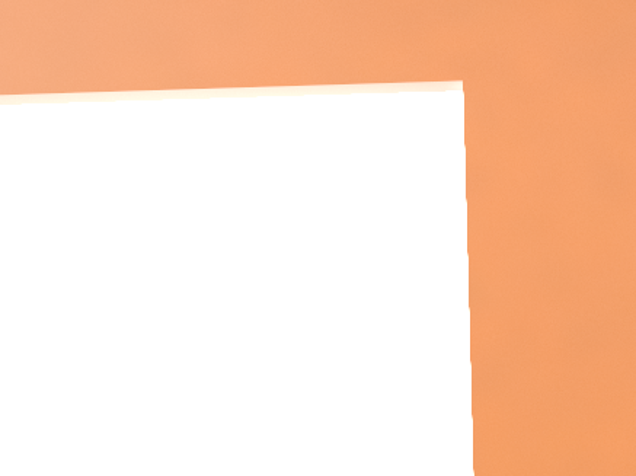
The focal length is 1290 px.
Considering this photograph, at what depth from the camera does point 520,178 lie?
10.8 ft

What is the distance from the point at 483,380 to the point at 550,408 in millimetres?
183

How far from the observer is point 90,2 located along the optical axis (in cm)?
351

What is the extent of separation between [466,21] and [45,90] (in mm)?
1109

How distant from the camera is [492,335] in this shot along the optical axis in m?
3.25

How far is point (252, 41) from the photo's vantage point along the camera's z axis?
11.3ft

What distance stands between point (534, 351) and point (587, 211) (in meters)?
0.38

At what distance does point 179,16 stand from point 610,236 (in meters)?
1.26

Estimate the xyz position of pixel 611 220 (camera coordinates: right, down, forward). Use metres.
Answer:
(0.75, -0.05, 3.26)

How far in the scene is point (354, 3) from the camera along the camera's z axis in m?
3.42

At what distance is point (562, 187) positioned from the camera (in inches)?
129

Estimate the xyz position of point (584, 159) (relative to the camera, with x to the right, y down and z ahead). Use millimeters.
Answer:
(683, -203, 3289)

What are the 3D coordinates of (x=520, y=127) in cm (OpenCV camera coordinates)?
(52, -28, 332)

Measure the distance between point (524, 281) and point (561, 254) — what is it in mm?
117

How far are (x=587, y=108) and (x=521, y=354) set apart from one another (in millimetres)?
657

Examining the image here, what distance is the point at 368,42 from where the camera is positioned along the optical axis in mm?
3403

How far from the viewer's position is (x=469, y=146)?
10.9ft

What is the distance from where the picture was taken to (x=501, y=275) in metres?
3.27
